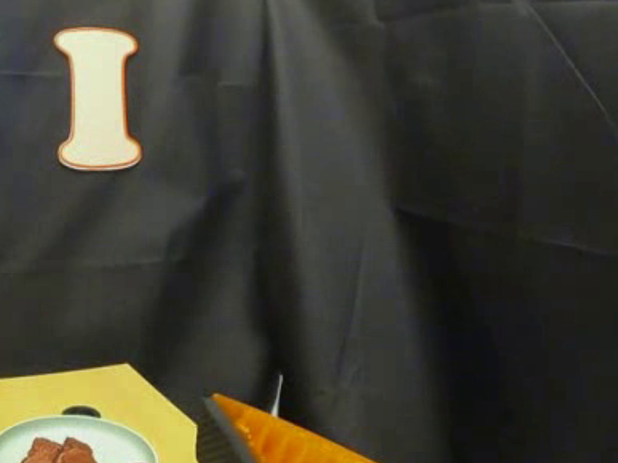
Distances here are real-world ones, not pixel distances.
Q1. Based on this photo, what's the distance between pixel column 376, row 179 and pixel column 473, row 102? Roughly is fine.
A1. 24 centimeters

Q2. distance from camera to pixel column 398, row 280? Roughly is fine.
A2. 91 centimeters

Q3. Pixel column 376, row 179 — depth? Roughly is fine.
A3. 94 centimeters

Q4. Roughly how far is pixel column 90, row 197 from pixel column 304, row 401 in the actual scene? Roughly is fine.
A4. 58 centimeters

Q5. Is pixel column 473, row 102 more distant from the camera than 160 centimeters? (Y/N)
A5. N

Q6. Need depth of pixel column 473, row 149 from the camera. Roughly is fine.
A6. 83 centimeters

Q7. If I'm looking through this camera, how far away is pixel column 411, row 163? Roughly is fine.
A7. 90 centimeters

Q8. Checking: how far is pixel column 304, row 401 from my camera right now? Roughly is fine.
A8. 92 centimeters

